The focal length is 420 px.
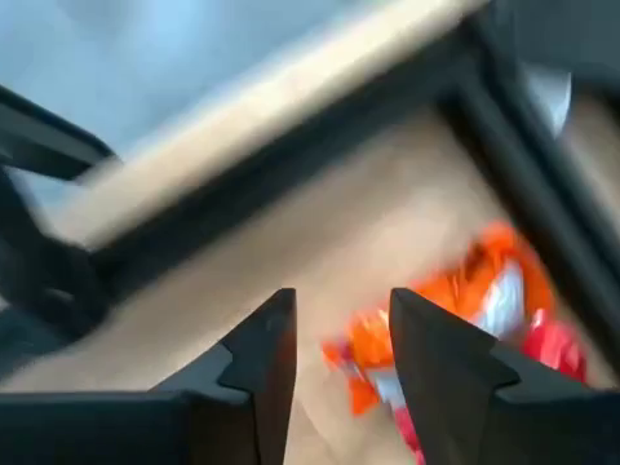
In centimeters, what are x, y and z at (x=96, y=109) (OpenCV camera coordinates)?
(-7.9, -4.6, 15.4)

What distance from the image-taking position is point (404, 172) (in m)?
0.152

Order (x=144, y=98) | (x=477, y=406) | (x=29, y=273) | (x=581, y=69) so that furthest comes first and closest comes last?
(x=144, y=98) > (x=581, y=69) > (x=29, y=273) > (x=477, y=406)

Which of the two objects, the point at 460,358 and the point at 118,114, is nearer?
the point at 460,358

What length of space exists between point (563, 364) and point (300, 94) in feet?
0.388

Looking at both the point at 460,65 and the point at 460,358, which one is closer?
the point at 460,358

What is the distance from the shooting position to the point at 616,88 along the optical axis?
134mm

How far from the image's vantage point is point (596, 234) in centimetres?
13.7

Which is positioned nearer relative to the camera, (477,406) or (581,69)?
(477,406)

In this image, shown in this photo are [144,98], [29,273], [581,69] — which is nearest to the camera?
[29,273]

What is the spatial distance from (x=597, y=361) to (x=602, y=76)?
0.322 feet

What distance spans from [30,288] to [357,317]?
0.330ft

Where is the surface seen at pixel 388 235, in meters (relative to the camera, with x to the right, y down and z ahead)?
(0.028, 0.001, 0.151)

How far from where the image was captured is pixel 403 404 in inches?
5.18

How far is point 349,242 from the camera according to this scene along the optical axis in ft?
0.494

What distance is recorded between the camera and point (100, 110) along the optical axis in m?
0.154

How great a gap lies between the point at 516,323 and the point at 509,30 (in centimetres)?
9.2

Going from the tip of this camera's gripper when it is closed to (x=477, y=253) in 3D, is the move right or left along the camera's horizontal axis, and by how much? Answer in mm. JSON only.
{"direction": "right", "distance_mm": 43}

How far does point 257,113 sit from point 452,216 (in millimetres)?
78

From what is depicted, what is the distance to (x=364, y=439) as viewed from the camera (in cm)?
14.9

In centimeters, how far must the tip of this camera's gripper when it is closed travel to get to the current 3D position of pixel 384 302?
4.5

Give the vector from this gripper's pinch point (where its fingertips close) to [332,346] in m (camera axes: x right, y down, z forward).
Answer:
(-0.003, 0.022, 0.039)

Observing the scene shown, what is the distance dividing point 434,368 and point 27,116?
12.7 centimetres

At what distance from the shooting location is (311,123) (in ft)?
0.451

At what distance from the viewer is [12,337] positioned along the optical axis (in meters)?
0.131

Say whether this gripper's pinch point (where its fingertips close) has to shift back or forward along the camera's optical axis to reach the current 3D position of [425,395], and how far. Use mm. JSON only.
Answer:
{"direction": "back", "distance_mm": 27}

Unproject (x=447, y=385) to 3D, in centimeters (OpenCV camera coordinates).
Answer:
(2.4, 2.7, 7.3)
